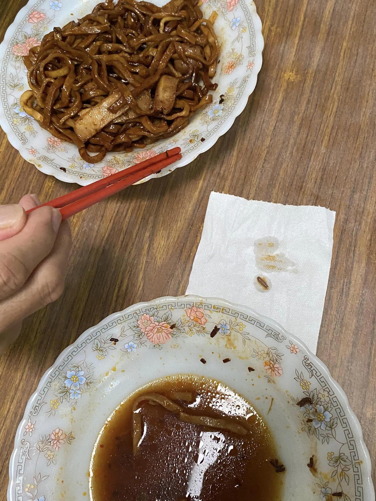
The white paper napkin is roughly ten centimetres across.
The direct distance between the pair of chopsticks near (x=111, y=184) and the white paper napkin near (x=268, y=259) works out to fifteen centimetres.
